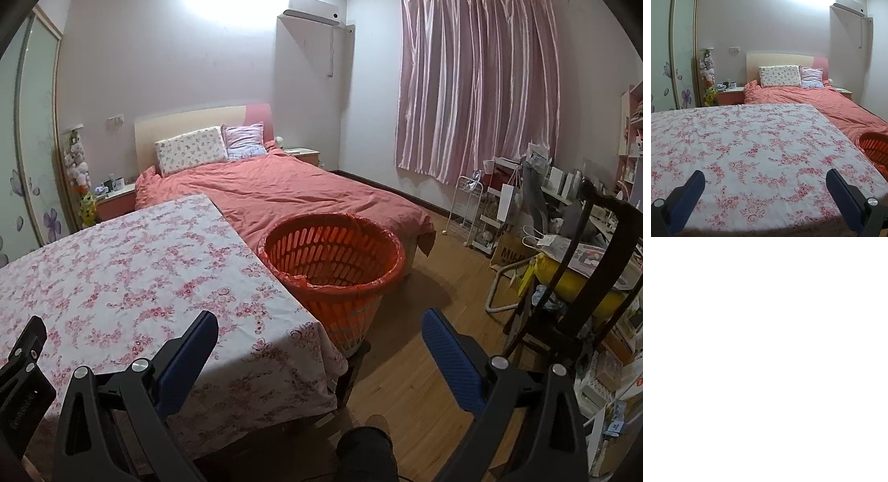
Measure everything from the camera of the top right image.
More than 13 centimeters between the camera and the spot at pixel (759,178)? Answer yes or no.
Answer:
Yes
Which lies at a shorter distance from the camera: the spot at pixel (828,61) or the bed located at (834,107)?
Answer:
The bed located at (834,107)
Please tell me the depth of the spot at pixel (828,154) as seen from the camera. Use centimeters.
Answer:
Approx. 34.8 centimeters
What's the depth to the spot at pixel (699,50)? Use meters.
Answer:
Approx. 2.057 meters
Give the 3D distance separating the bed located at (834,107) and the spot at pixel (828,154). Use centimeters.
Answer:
Approx. 133.1 centimeters
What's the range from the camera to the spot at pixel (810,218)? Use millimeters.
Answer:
Approx. 190 millimeters
